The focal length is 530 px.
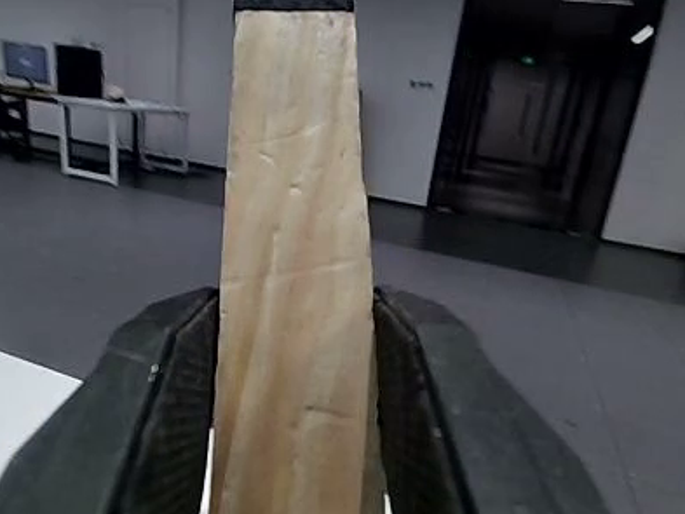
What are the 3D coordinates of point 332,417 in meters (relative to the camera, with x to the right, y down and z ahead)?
(-0.002, 0.027, 0.088)

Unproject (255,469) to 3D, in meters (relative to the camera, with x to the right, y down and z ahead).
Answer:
(-0.014, 0.035, 0.085)

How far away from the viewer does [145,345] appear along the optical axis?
0.072m

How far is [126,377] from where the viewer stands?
0.218 feet

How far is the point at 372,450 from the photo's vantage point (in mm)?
87

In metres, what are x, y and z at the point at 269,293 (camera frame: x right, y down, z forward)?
(-0.013, 0.007, 0.093)

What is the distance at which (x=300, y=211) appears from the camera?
97 millimetres

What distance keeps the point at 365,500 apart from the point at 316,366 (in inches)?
0.89

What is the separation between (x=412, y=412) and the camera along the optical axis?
71mm

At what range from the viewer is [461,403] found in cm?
6.5

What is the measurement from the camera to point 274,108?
103 millimetres

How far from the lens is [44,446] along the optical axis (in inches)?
2.22

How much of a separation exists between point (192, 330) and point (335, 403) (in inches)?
1.07

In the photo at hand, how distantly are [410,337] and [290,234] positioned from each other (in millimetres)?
31

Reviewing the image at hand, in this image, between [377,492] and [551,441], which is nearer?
[551,441]

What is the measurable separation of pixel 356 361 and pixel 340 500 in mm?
22

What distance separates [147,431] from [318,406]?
0.111ft

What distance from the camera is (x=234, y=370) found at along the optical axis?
89mm
